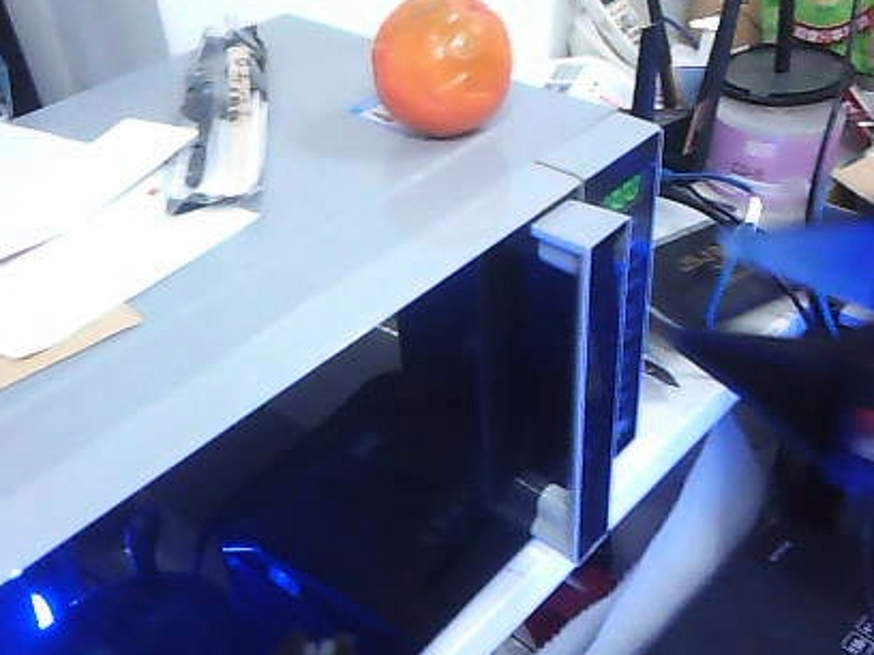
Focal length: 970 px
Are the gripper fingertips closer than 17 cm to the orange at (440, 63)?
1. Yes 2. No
2
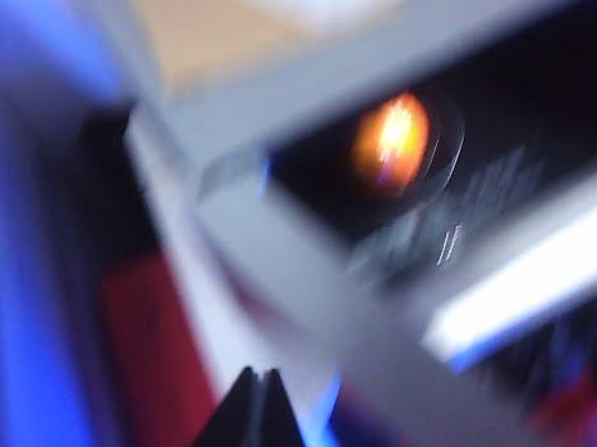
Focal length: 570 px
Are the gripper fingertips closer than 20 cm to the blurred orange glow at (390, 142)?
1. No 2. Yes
1
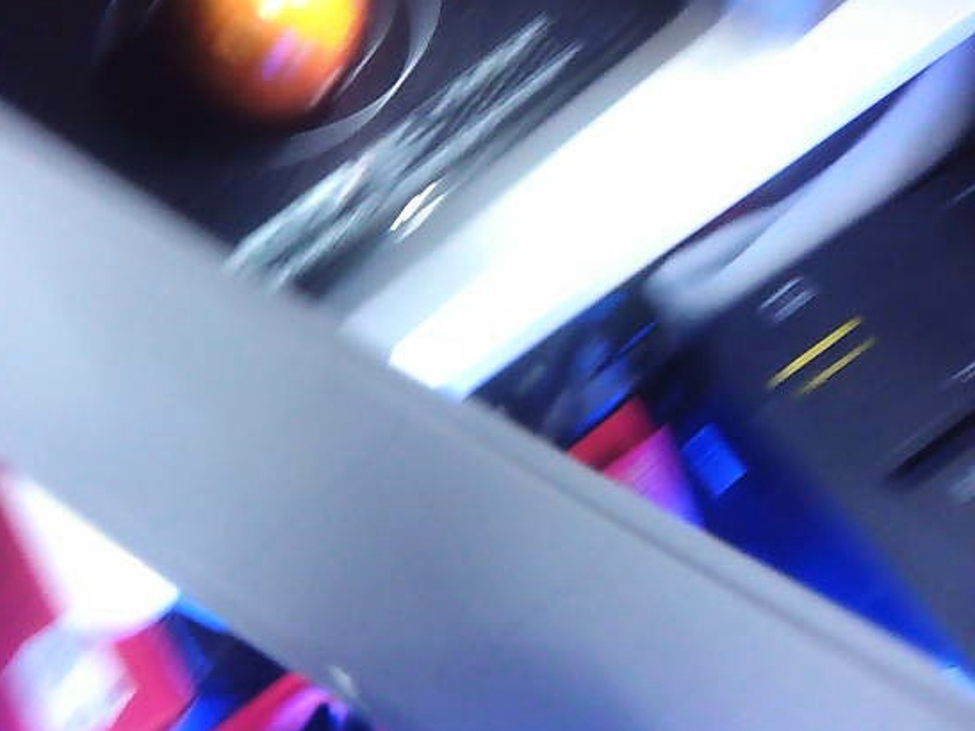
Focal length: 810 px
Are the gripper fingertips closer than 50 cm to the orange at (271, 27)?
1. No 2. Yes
2
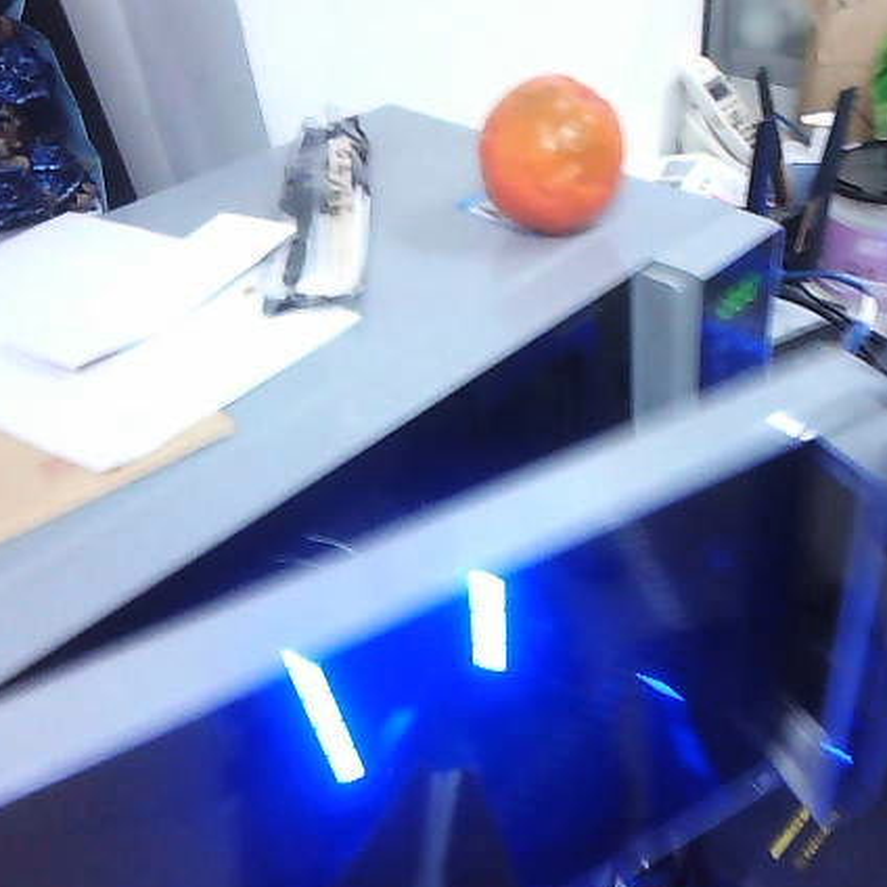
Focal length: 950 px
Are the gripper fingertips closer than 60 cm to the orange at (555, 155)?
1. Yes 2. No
1
